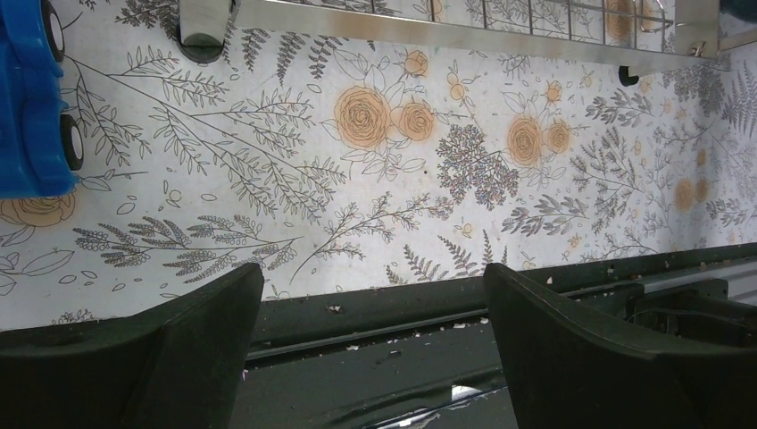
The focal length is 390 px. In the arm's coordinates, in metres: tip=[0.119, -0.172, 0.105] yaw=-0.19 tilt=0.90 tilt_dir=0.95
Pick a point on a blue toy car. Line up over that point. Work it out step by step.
Blue toy car: pixel (40, 138)
Spot straight below the gripper: (302, 237)
Offset right in the picture: about -0.116 m
Offset up in the picture: about 0.050 m
Picture right, in the arm's axes = (cos(yaw), sin(yaw)) = (cos(-0.19), sin(-0.19)) = (0.982, -0.189)
Picture up, in the arm's axes = (-sin(yaw), cos(yaw)) = (0.189, 0.982)
Move = offset right * picture right + offset up * picture up = -0.116 * (0.982, -0.189) + 0.050 * (0.189, 0.982) = (-0.104, 0.071) m
New position = tip + move = (0.119, -0.172) + (-0.104, 0.071) = (0.015, -0.101) m
Length of the move = sqrt((-0.104)^2 + 0.071^2) = 0.126 m
Lined up to begin with (within 0.02 m)? 0.126 >= 0.02, so no
